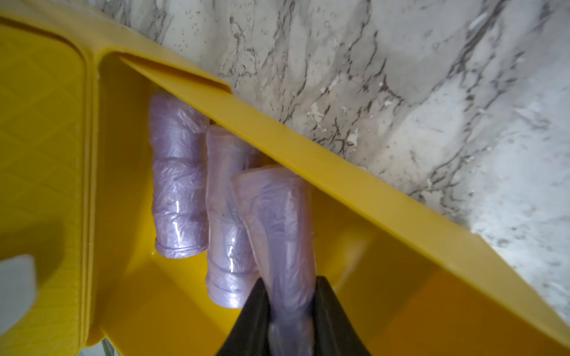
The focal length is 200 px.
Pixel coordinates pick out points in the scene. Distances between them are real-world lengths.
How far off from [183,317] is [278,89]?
7.55 inches

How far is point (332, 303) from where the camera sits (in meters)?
0.07

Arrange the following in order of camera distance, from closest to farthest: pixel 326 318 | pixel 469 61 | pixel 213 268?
pixel 326 318, pixel 469 61, pixel 213 268

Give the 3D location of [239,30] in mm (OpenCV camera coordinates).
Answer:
(-31, -89, 130)

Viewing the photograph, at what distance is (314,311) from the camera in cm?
7.6

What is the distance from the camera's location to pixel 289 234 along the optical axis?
0.07 metres

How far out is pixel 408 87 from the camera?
9.6 centimetres

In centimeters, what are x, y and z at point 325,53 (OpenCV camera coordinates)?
(2.1, -6.3, 10.9)

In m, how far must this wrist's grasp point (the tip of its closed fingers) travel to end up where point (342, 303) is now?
0.05

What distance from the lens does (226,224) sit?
104 millimetres

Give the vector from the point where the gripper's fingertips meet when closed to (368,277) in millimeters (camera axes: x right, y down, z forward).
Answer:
(47, 4, 21)

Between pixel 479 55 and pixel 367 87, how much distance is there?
0.04 meters

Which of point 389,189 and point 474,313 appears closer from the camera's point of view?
point 474,313

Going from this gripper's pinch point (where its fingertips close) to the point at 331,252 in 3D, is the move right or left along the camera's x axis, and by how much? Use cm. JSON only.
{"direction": "right", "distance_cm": 2.7}

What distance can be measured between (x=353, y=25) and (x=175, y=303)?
235 millimetres

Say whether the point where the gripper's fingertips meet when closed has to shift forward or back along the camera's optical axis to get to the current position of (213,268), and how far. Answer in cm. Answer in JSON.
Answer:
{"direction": "forward", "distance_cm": 1.9}

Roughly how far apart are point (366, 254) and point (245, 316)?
75mm

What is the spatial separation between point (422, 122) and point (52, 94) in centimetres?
14.5

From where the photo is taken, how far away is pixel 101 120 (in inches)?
3.18

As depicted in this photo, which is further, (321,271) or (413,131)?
(321,271)

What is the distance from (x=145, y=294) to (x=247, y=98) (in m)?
0.18

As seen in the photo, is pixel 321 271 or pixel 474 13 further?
pixel 321 271

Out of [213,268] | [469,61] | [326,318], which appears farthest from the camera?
[213,268]

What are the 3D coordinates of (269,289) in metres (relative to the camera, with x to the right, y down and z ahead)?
(-0.006, 0.039, 0.074)

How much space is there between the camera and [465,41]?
0.276 ft

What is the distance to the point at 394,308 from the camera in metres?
0.11

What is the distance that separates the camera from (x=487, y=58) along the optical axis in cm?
8.2
